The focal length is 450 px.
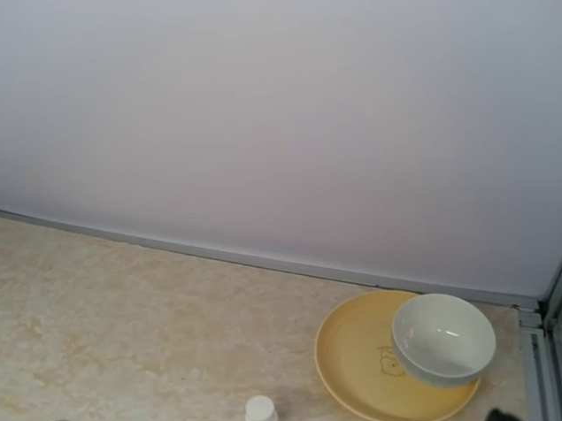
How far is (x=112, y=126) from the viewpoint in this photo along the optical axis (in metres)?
0.65

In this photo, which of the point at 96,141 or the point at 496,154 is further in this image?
the point at 96,141

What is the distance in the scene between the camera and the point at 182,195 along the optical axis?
69.2cm

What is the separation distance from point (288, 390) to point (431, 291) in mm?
265

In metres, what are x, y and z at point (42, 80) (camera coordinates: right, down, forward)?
(-0.371, -0.202, 0.638)

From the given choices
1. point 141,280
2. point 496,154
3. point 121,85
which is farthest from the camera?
point 141,280

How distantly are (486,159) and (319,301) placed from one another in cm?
29.0

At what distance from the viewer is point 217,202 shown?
2.233 ft

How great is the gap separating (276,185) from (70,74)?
1.144 feet

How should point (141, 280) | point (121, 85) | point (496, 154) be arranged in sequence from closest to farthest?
point (496, 154), point (121, 85), point (141, 280)

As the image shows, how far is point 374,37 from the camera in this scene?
48.0 cm

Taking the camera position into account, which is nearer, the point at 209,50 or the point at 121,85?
the point at 209,50

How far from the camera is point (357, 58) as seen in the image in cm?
49.9

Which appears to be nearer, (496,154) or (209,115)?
(496,154)

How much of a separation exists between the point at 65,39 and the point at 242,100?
28.0 centimetres

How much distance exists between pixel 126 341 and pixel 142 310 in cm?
5.8

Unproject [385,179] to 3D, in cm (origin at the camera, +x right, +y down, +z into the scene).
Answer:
(13.6, -4.0, 57.9)

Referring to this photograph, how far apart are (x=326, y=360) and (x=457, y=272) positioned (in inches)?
9.74

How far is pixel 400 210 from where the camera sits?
0.60 m

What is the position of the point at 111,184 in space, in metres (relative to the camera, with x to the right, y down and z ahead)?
(-0.282, -0.043, 0.722)

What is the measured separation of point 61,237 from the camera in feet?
2.49

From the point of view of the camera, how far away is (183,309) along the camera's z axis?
61.7 cm

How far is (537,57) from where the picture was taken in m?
0.44
